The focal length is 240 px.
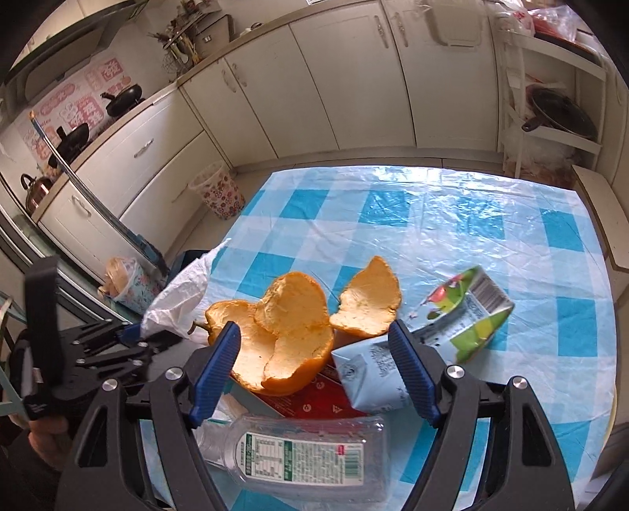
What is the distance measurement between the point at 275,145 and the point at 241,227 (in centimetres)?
102.3

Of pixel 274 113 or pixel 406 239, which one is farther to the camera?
pixel 274 113

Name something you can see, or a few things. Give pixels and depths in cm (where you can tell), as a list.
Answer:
- clear plastic bottle (298, 456)
- torn green snack packet (467, 310): 13.6 cm
- orange peel (291, 337): 18.4 cm
- red wrapper (314, 405): 16.7 cm
- pale blue carton (369, 373): 13.0 cm

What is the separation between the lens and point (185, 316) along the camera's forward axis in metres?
0.185

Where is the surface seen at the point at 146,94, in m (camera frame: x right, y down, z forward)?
(-1.210, -1.213, 1.087)

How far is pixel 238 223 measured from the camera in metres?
0.342

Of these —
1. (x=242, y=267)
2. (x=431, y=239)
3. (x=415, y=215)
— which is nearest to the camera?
(x=431, y=239)

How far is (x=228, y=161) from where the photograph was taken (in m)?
1.365

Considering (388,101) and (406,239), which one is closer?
(406,239)

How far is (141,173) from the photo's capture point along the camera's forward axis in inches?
35.34

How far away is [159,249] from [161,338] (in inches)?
44.67

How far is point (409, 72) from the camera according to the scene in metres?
0.619

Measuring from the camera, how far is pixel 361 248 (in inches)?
9.54

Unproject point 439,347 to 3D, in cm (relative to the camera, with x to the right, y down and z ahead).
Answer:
(7.8, 5.2, 13.0)

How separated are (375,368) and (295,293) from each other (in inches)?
3.45

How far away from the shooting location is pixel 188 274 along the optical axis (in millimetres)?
182

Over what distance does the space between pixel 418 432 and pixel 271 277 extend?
8.19 inches

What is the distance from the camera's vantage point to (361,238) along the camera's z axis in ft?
0.820
